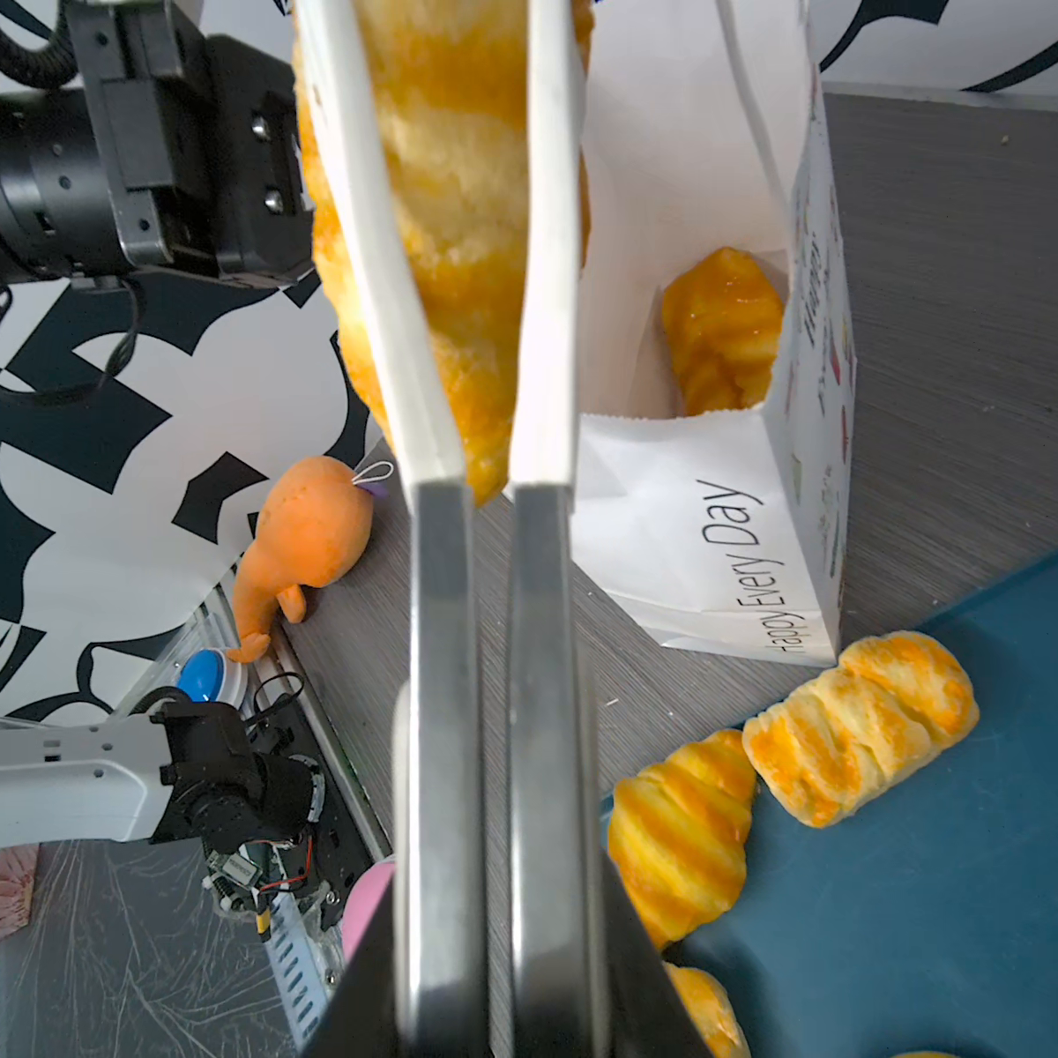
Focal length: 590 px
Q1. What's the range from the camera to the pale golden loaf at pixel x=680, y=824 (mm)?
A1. 321 mm

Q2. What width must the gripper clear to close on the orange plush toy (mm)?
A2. 84 mm

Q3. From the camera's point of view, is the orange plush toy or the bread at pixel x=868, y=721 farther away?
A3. The orange plush toy

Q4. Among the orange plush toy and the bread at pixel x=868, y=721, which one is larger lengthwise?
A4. The orange plush toy

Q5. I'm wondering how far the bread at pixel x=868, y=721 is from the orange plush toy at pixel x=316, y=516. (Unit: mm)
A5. 447 mm

